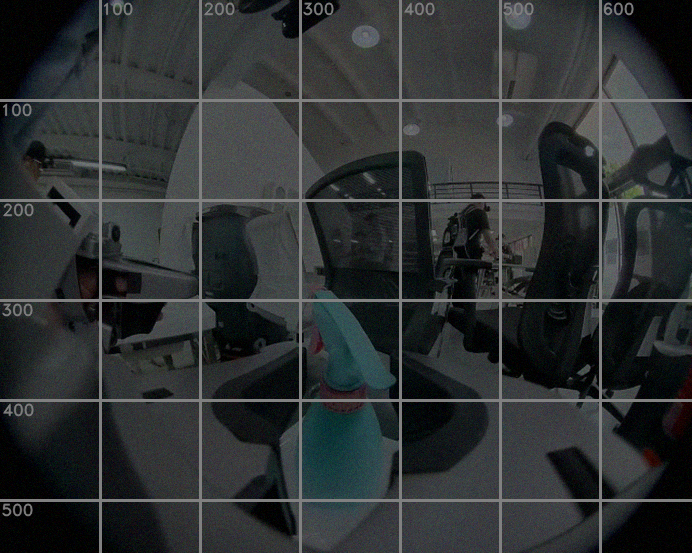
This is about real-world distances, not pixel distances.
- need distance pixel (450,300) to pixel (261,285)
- 1038 mm
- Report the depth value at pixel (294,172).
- 2747 mm
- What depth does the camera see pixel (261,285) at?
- 935 mm
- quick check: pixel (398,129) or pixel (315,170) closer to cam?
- pixel (315,170)
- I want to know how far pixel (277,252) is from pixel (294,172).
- 2774 mm
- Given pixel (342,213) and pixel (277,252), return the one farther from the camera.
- pixel (277,252)
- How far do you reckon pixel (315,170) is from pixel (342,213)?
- 3447 mm
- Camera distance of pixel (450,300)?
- 676 mm
